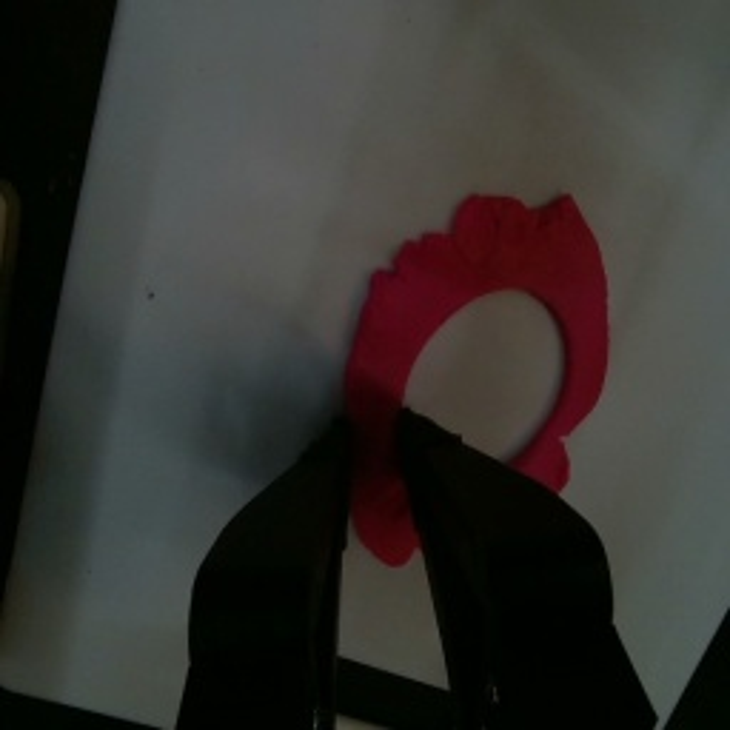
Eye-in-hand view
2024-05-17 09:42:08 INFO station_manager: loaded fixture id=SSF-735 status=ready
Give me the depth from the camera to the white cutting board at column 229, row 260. about 122 millimetres
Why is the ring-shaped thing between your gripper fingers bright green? It isn't green; it's a pinkish red.
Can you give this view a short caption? Gripper closing around a wavy-edged ring
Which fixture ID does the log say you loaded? SSF-735
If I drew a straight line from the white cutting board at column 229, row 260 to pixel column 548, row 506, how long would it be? about 91 millimetres
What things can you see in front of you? I can see my two dark gripper fingers, an irregular ring-shaped item and a pale flat surface with dark areas around it.
